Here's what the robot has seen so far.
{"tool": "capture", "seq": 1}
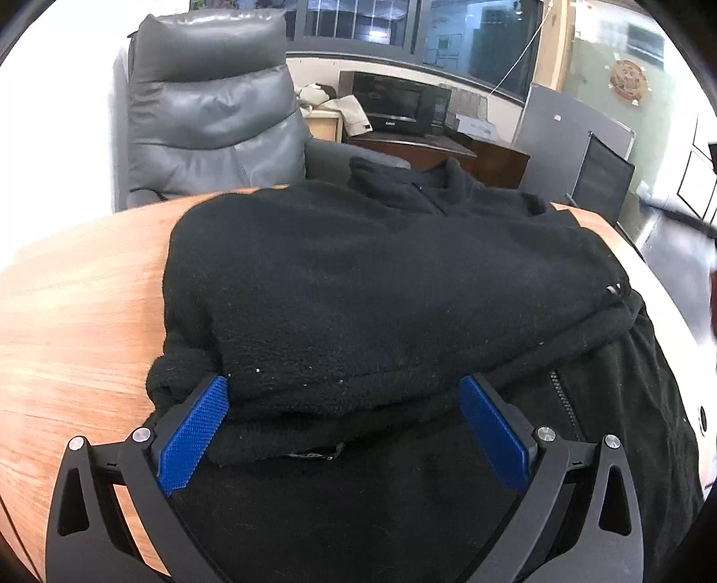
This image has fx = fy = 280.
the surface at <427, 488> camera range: 4 inches
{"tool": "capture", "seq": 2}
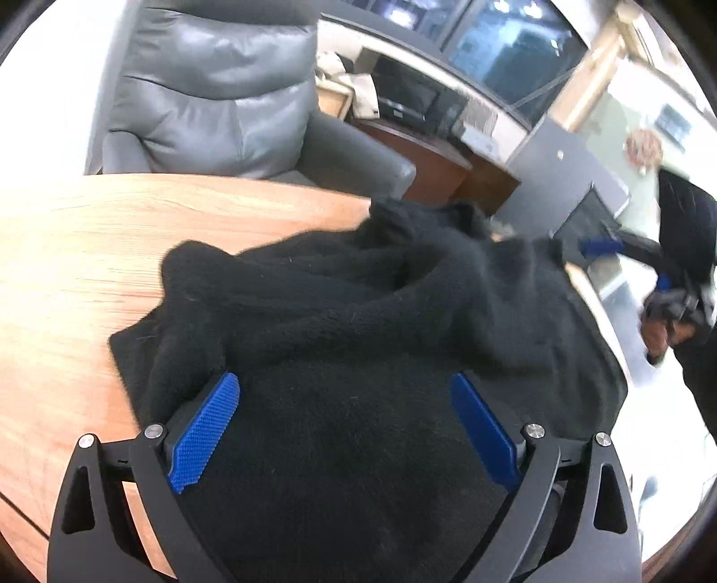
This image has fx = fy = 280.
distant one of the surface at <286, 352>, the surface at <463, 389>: the surface at <286, 352>
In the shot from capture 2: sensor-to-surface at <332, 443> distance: 5 inches
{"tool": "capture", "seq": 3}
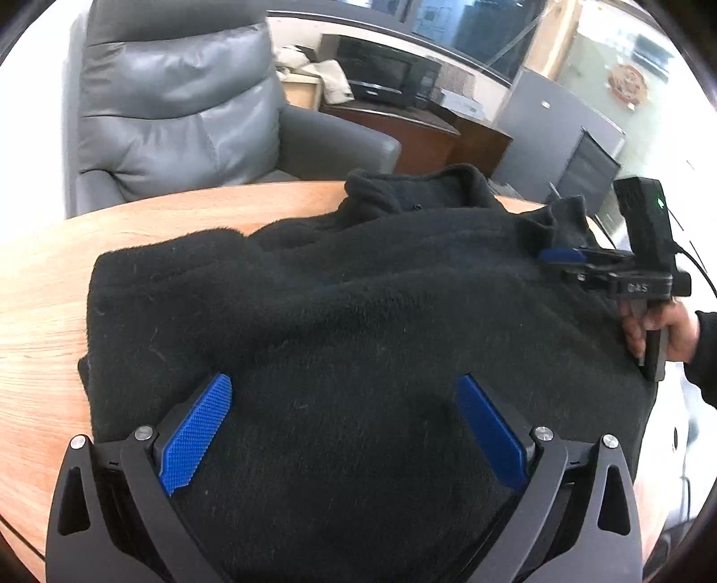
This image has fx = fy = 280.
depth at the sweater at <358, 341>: 5 inches
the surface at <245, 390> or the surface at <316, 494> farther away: the surface at <245, 390>
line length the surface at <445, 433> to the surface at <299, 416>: 3 inches
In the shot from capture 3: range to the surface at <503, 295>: 7 inches
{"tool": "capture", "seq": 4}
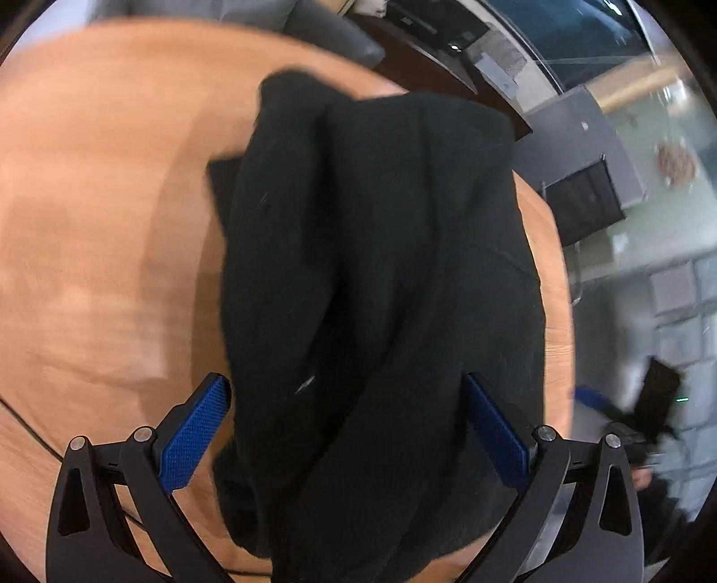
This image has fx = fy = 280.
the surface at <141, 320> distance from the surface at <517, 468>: 7 inches
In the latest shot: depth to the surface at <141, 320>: 5 inches
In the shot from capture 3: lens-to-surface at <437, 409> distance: 5 inches
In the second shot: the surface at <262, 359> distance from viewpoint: 6 inches
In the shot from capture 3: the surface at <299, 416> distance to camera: 4 inches
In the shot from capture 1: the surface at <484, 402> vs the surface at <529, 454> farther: the surface at <484, 402>
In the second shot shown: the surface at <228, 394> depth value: 4 inches
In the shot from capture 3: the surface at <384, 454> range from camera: 4 inches
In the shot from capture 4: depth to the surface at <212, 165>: 6 inches
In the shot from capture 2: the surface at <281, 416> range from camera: 5 inches
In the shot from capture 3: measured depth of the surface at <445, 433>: 5 inches
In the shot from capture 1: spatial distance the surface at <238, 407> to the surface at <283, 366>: 1 inch
